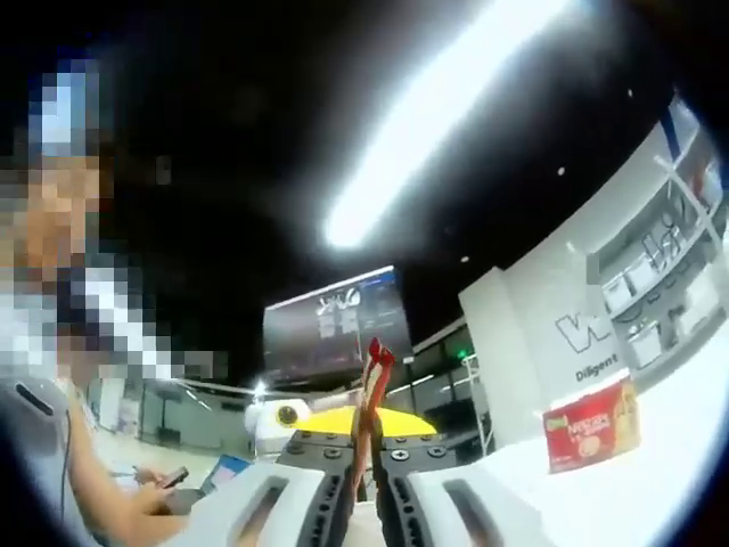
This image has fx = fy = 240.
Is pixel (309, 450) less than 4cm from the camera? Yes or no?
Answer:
no
